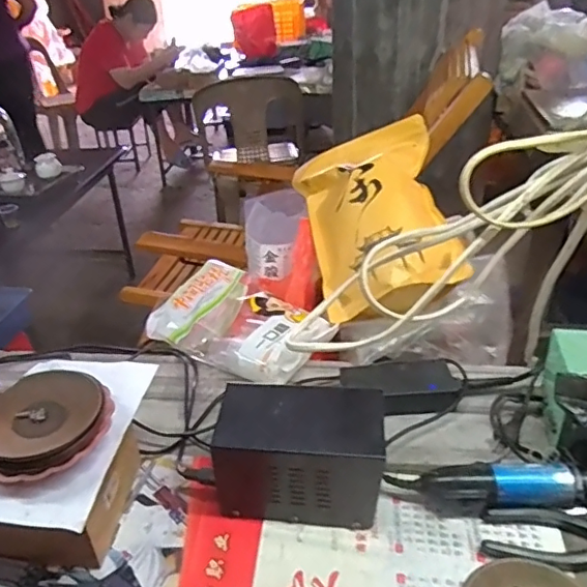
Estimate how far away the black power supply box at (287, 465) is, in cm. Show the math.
Endpoints: (210, 453), (385, 453)
True size ≈ 17.6 cm
Size in pixels = 385 - 210 = 175 px
Focal length ≈ 580 px
Distance = focal length × true size / size in pixels = 580 × 17.6 / 175 = 58.3 cm
